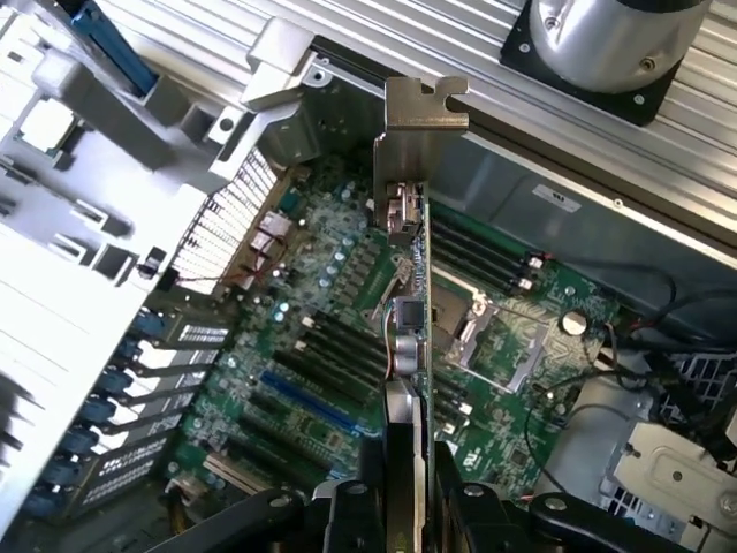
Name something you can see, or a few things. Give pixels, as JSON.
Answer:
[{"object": "silver bracket", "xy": [418, 111]}]

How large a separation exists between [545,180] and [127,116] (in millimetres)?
332

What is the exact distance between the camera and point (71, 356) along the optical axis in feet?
1.39

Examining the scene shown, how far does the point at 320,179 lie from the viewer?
16.45 inches

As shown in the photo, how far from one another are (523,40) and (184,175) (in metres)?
0.36

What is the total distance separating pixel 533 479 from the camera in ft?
1.21

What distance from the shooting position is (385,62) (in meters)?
0.45

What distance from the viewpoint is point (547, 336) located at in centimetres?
38.6

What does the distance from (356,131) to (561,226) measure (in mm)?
169

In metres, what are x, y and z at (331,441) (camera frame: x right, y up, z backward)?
(-0.031, -0.135, -0.382)

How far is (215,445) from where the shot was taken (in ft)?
1.26

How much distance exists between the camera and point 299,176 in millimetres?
393

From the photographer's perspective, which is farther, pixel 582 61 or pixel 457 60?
pixel 457 60

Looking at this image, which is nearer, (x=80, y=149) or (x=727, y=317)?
(x=727, y=317)

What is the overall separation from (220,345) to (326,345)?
3.58 inches

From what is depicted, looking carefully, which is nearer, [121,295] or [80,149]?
[121,295]

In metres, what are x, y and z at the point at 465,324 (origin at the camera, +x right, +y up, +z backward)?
(0.084, -0.036, -0.389)

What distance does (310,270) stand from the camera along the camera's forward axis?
0.41 meters
